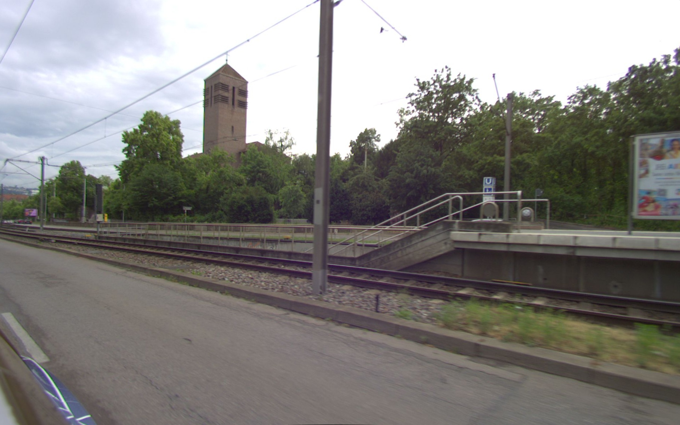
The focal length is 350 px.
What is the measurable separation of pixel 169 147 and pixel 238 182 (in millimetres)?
12380

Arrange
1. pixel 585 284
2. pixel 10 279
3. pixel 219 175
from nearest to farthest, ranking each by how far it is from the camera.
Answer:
1. pixel 585 284
2. pixel 10 279
3. pixel 219 175

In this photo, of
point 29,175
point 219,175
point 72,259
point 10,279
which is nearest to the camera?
point 10,279

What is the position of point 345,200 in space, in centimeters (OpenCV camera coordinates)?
(114, -107, 3790)

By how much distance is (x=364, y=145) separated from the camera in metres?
48.8

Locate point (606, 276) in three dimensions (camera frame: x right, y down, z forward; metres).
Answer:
(5.39, 1.25, 6.99)

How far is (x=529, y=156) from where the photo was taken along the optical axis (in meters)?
29.1

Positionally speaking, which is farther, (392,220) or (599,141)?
(599,141)

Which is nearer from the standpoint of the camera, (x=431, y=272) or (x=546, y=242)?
(x=546, y=242)

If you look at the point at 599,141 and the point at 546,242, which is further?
the point at 599,141

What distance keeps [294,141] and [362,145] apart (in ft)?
49.3

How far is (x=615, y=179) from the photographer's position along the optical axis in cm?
3517

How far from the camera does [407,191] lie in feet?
99.2

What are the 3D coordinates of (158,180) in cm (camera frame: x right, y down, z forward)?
(-2477, -422, 4956)

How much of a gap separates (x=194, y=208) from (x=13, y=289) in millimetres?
50481

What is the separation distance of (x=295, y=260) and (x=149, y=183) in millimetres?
44936

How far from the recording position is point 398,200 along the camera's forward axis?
31.4m

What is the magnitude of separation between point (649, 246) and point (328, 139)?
5.91 m

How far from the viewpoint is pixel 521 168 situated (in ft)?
94.9

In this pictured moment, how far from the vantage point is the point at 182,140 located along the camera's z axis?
64.1 m

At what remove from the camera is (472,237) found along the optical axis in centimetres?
803

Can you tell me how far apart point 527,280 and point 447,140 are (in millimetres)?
31530

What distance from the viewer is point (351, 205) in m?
36.9
